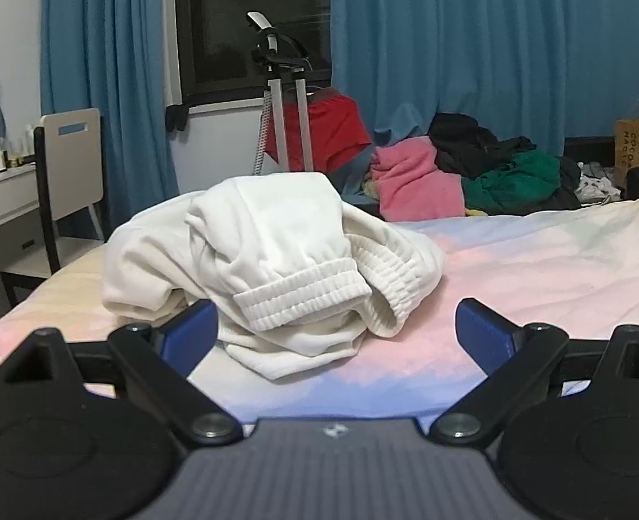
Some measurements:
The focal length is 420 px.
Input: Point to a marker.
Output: Not found
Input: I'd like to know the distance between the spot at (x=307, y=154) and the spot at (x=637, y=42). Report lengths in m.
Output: About 1.62 m
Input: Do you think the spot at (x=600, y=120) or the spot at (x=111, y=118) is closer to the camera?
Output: The spot at (x=600, y=120)
